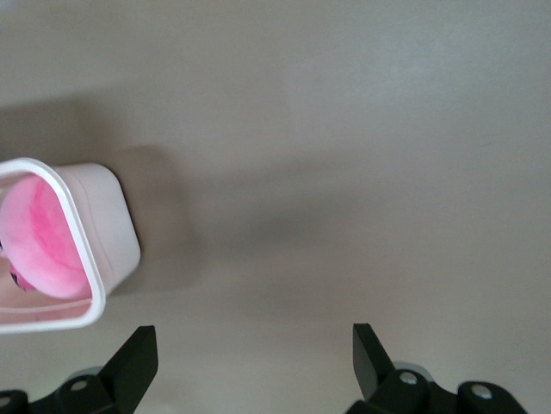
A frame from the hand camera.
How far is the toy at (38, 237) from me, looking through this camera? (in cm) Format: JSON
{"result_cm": 43.7}
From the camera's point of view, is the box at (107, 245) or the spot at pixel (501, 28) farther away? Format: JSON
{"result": "box at (107, 245)"}
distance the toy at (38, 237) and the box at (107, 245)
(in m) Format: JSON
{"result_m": 0.083}
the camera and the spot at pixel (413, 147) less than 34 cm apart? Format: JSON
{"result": false}
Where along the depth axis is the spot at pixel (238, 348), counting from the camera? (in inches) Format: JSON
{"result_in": 23.4}
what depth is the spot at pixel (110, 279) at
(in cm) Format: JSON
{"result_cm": 47.0}
